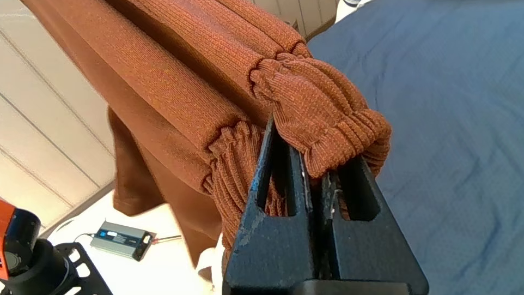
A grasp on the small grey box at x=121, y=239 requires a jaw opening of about 0.11 metres.
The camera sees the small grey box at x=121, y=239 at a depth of 1.31 metres.
